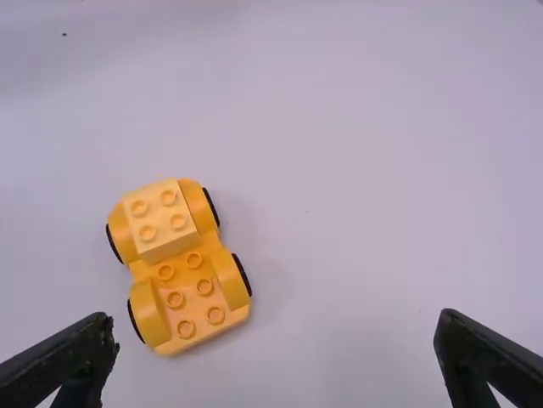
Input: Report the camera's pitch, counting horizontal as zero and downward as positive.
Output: 61°.
